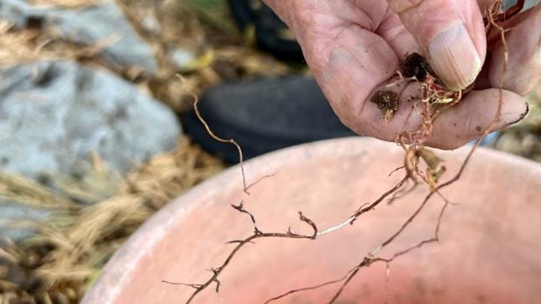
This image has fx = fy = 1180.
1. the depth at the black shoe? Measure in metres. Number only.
1.3
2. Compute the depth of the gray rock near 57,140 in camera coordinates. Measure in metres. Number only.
1.2
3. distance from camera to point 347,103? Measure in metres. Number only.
0.8
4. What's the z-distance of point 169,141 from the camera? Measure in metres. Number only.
1.3
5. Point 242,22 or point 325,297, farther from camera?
point 242,22
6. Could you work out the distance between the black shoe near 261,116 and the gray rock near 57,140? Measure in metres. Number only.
0.2
